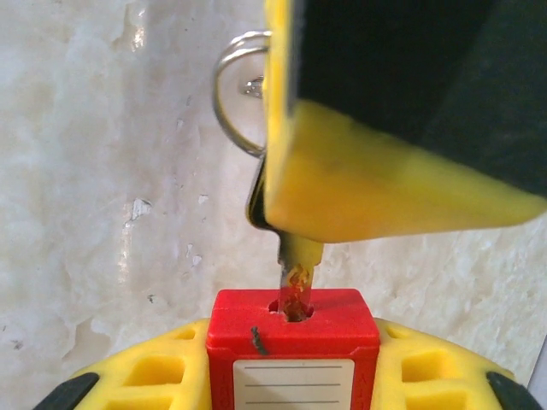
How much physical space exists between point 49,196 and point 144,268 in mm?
78

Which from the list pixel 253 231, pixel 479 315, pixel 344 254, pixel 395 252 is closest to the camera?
pixel 253 231

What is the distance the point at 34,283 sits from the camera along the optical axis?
0.707 feet

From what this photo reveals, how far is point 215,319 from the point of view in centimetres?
7.6

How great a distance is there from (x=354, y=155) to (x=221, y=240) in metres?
0.234

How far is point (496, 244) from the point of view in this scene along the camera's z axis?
1.327 ft

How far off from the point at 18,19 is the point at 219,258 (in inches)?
7.46

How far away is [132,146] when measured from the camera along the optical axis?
0.715 feet

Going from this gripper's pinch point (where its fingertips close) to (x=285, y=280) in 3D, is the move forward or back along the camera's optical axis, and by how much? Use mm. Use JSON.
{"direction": "back", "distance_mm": 18}

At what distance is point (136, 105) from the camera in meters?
0.213

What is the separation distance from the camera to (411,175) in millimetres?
36

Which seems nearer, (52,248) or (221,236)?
(52,248)

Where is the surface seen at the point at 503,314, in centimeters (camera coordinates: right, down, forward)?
(31.3, 14.5, 45.3)

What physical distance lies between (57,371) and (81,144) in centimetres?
16.2

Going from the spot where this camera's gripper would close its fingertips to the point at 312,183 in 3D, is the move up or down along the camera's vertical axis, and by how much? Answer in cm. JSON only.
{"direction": "up", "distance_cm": 3.8}

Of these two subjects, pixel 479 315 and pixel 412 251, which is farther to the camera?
pixel 479 315

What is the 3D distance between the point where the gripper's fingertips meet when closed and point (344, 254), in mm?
229

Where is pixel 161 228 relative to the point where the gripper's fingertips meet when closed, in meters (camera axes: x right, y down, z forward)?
(-0.080, -0.021, 0.146)

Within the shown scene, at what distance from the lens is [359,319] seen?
76 mm

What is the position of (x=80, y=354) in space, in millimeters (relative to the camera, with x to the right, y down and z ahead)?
(-139, 105, 239)

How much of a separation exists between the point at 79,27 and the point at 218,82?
8.5 centimetres

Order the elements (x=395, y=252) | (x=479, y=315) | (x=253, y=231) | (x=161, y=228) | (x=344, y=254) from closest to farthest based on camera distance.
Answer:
1. (x=161, y=228)
2. (x=253, y=231)
3. (x=344, y=254)
4. (x=395, y=252)
5. (x=479, y=315)

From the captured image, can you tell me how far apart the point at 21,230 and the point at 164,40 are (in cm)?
14.7

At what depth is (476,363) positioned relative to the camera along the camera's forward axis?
65 mm

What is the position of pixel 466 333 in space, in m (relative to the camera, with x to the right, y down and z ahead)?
(0.248, 0.161, 0.429)

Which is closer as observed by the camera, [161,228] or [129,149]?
[129,149]

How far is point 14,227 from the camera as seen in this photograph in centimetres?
20.3
